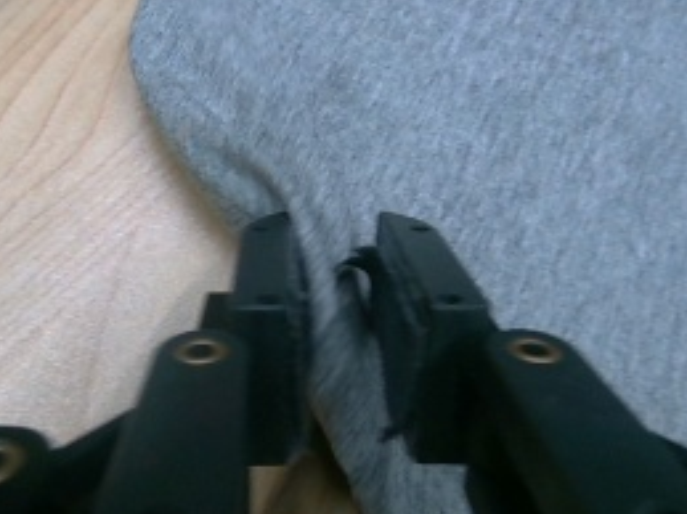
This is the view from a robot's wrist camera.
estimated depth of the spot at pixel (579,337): 11 centimeters.
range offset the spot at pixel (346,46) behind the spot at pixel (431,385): 5 centimeters.
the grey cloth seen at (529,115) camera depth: 13 centimeters.
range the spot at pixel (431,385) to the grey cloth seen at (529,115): 7 centimeters.
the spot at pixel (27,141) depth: 12 centimeters.
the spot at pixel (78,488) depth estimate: 6 centimeters.
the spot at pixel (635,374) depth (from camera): 11 centimeters.
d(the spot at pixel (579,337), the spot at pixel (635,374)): 1 centimeter.
